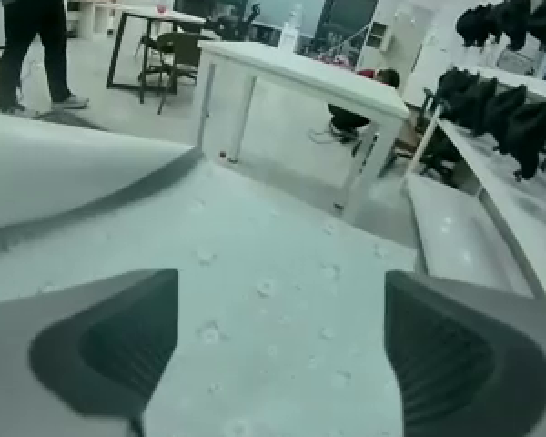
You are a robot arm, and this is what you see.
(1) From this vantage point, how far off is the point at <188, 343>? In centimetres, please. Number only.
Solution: 24.0
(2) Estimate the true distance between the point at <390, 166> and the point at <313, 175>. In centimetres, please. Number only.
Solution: 91.5
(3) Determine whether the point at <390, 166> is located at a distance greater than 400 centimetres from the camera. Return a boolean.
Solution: false
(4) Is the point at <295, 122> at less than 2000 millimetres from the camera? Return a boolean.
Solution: false
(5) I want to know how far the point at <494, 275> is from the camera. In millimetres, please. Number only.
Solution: 1171
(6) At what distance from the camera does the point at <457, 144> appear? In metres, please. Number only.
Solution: 1.206
